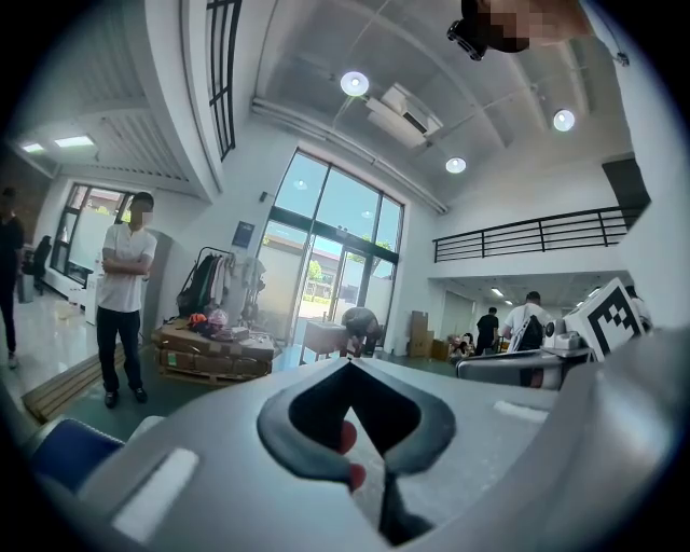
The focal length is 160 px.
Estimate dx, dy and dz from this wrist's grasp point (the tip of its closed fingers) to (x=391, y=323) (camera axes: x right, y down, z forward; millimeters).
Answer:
(1119, 1063, 3814)

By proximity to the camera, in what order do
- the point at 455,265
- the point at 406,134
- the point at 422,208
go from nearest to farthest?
1. the point at 406,134
2. the point at 455,265
3. the point at 422,208

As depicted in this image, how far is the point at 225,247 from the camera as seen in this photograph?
90.56 inches

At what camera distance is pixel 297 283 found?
10.314 feet

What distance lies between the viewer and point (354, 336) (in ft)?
7.614

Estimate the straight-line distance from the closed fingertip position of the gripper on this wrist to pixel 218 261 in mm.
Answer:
2581

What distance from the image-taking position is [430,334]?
171.60 inches

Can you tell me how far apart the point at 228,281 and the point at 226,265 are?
236mm

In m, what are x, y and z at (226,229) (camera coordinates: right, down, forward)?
(-2.000, -0.843, 2.305)

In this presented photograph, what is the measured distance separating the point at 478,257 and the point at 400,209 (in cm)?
250.6

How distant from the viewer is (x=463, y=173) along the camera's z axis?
3.964m

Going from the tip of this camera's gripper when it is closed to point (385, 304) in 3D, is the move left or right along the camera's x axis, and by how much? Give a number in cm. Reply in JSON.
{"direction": "right", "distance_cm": 98.3}

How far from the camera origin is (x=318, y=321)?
7.799ft

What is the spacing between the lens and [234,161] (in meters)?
2.285

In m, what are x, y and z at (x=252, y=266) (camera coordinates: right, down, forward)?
(-1.414, -0.191, 2.255)

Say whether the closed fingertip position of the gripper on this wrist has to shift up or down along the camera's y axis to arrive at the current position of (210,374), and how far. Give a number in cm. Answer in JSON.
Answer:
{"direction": "down", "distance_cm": 89.5}

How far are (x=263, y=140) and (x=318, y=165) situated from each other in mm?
1340

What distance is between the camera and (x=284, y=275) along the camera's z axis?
3.043 meters

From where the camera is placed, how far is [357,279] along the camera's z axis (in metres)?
3.788

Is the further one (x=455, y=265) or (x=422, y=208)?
(x=422, y=208)

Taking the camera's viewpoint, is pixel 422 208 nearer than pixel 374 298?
No

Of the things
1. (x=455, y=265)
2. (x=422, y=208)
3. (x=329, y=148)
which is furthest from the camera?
(x=422, y=208)

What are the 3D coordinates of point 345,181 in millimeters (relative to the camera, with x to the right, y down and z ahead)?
(-31, -2427, 3683)

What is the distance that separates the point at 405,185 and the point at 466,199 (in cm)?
191.6

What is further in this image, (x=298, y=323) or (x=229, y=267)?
(x=298, y=323)

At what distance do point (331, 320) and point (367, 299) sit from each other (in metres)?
1.003

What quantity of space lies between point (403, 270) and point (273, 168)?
3723 mm
